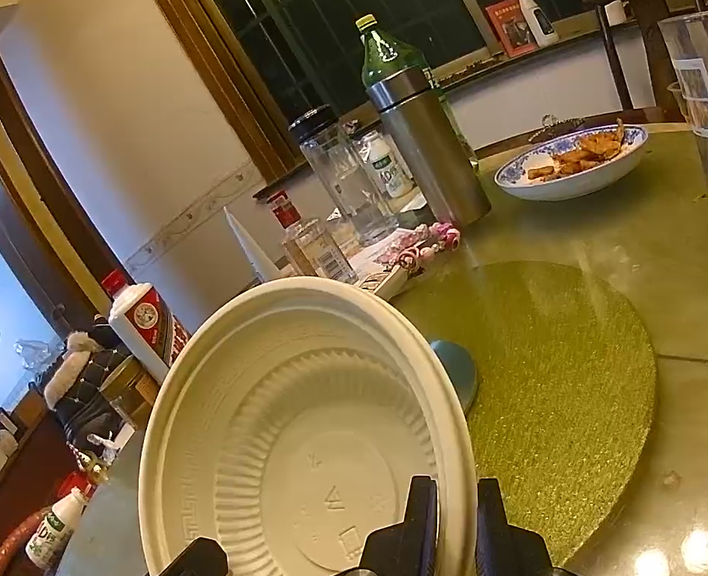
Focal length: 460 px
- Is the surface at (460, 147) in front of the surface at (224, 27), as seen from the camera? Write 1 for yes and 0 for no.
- 1
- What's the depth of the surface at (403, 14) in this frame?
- roughly 156 centimeters
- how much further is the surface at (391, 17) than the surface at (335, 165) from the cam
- roughly 95 centimeters
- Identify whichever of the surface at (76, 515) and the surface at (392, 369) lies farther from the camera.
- the surface at (76, 515)
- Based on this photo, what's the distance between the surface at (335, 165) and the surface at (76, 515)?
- roughly 63 centimeters
